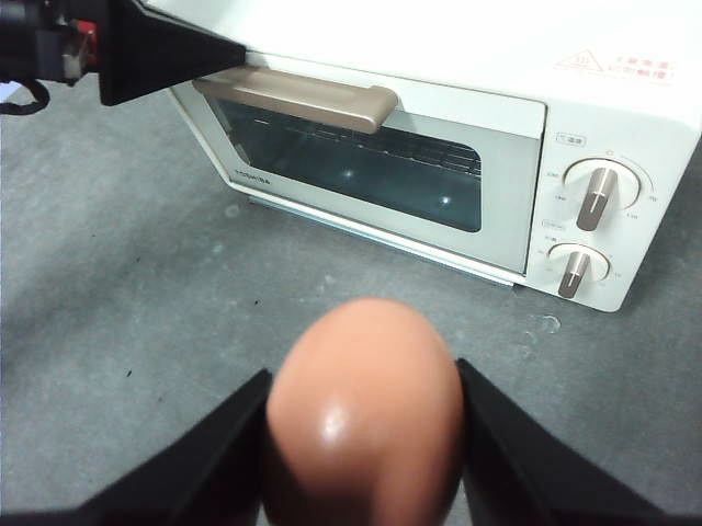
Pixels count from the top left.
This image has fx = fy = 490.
Prompt: How far does the egg at [363, 421] sit from the spot at pixel [91, 233]?
A. 195.7 cm
B. 102.3 cm
C. 28.0 cm
D. 53.5 cm
Response: D

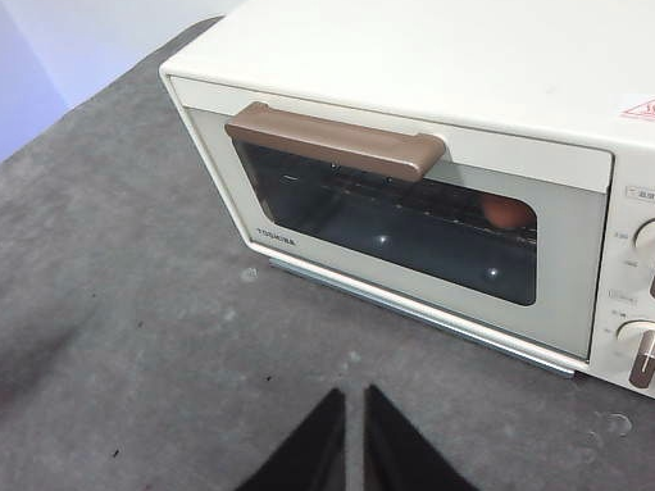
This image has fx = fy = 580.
Prompt: How far does the spot at pixel [354, 371] sit from the oven at [444, 153]?
A. 19.9 cm
B. 11.8 cm
Response: A

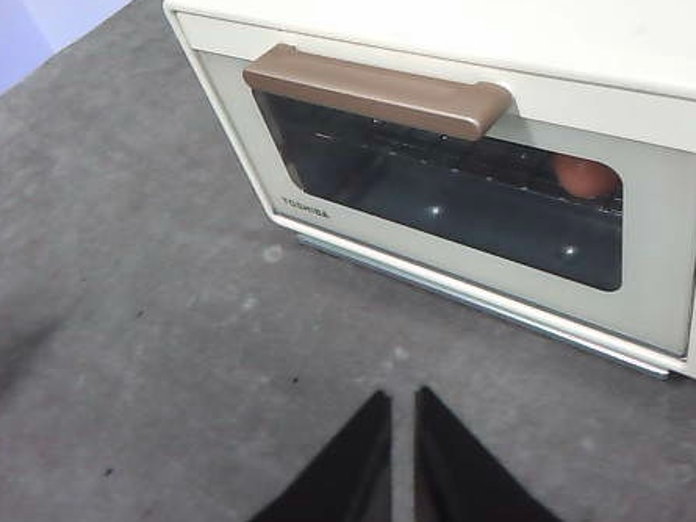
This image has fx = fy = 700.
Prompt: How far does the egg at [588, 175] sit from the spot at pixel [649, 121]?
A. 6.3 cm
B. 3.8 cm
Response: A

